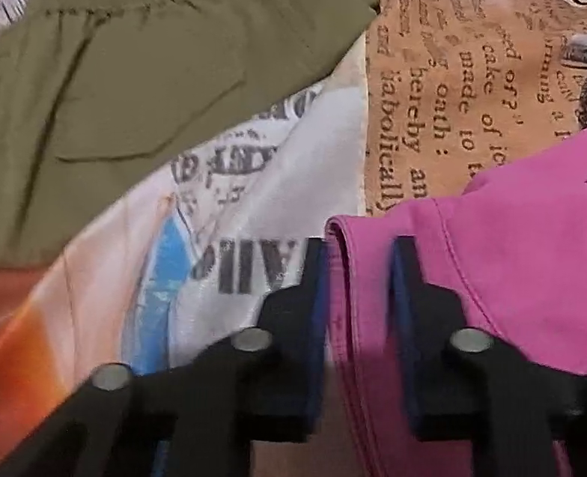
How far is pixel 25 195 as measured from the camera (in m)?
0.218

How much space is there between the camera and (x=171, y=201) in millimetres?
192

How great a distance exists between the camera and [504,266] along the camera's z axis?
13.2cm

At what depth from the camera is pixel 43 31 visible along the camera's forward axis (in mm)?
248

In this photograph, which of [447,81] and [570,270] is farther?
[447,81]

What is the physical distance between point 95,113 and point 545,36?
0.244 meters

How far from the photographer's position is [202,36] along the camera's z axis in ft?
0.831

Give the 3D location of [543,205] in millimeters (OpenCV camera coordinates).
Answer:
(84, -8, 140)

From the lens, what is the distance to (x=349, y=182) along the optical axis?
15.0 cm

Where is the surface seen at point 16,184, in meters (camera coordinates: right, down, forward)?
(-0.152, -0.020, 0.219)

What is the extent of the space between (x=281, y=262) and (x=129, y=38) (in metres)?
0.203

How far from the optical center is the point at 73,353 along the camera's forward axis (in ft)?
0.588

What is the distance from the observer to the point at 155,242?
0.183 metres

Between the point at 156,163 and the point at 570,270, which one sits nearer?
the point at 570,270

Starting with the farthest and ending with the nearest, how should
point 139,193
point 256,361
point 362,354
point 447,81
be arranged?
1. point 139,193
2. point 447,81
3. point 362,354
4. point 256,361

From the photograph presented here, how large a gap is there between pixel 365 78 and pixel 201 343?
0.352ft

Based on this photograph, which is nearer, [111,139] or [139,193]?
[139,193]

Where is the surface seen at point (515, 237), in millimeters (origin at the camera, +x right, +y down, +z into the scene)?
(70, 2, 135)

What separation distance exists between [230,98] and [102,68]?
0.093 metres

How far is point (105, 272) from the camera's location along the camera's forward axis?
185 millimetres

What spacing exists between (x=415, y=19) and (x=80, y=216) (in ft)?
0.624

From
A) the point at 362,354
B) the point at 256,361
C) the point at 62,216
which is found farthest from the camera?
the point at 62,216

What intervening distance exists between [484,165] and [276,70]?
12.1 centimetres
